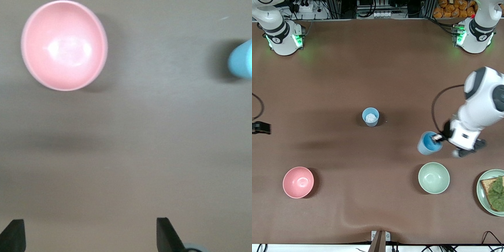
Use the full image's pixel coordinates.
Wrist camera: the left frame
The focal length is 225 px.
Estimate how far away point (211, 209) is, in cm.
46.8
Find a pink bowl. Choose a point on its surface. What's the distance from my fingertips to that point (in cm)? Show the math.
Where the fingertips would meet: pixel (91, 221), depth ≈ 16.4 cm
Pink bowl: pixel (64, 45), depth ≈ 38.9 cm
Forward = object depth - fingertip depth = 38.9 - 16.4 = 22.5 cm
Right of the fingertips ≈ -6.2 cm
Down from the fingertips ≈ -22.4 cm
Distance = √(forward² + right² + down²) = √(22.5² + (-6.2)² + (-22.4)²) = 32.3 cm
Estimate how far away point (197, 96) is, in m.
0.410
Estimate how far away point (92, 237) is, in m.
0.505
